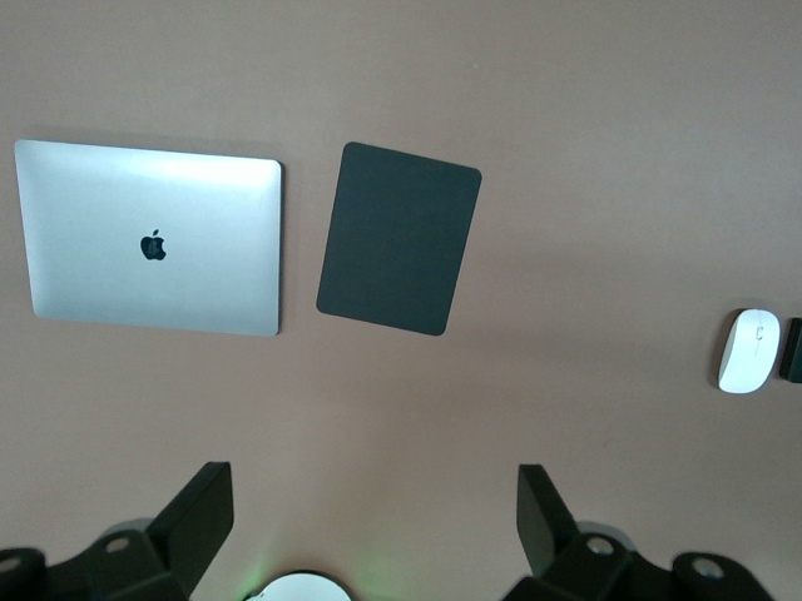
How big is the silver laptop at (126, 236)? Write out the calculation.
Actual size ≈ 30.5 cm
Edge pixels: (24, 228), (280, 248)
Apparent size = √((280 - 24)² + (248 - 228)²) = 257 px
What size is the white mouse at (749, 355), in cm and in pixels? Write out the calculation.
Actual size ≈ 11.0 cm
Edge pixels: (740, 392), (761, 310)
Apparent size = √((761 - 740)² + (392 - 310)²) = 85 px
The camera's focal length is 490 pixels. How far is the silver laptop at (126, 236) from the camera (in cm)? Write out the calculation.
Depth = focal length × actual size / apparent size = 490 × 30.5 / 257 = 58.2 cm
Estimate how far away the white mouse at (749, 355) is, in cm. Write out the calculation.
Depth = focal length × actual size / apparent size = 490 × 11.0 / 85 = 63.4 cm
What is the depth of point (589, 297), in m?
0.606
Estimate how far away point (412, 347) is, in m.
0.619
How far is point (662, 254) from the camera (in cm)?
59.4
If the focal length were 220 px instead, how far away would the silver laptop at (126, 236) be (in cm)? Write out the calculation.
Depth = focal length × actual size / apparent size = 220 × 30.5 / 257 = 26.1 cm
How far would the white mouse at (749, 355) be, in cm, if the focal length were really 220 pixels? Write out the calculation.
Depth = focal length × actual size / apparent size = 220 × 11.0 / 85 = 28.5 cm
